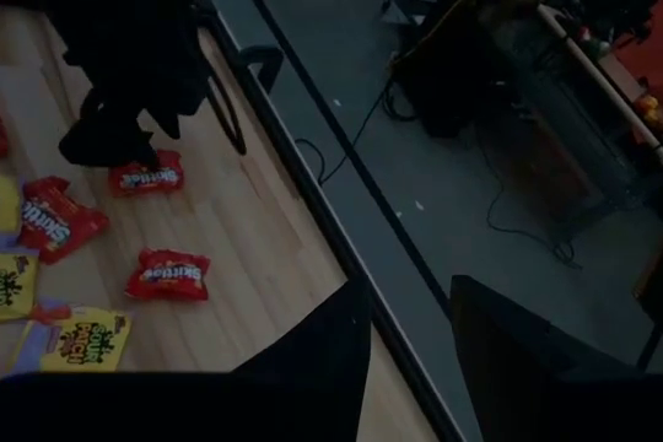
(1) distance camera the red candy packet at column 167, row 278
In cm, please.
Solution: 42.3 cm
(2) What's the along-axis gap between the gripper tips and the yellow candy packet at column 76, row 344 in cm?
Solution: 20.1 cm
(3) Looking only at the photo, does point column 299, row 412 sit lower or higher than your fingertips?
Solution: Lower
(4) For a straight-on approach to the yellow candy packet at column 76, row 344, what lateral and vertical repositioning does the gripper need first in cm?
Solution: Left: 28.4 cm, down: 17.3 cm
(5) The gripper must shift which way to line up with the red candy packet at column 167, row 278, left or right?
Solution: Left
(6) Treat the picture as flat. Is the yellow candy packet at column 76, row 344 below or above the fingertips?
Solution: Below
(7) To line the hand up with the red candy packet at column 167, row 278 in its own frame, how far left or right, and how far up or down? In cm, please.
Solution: Left: 23.4 cm, down: 14.8 cm
